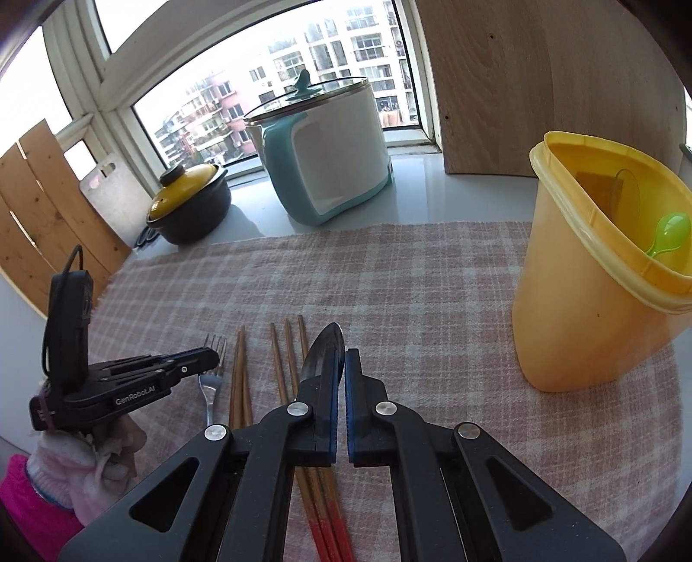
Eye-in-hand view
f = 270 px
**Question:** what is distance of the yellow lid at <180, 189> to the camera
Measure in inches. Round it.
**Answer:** About 13 in

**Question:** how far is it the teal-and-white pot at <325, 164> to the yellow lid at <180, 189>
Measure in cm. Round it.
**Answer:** About 25 cm

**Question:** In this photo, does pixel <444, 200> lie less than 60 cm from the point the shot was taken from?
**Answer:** Yes

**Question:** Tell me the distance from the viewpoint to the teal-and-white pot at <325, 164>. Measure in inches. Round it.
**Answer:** About 10 in

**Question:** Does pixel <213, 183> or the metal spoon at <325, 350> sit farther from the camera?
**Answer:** Pixel <213, 183>

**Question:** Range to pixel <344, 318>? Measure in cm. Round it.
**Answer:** About 23 cm

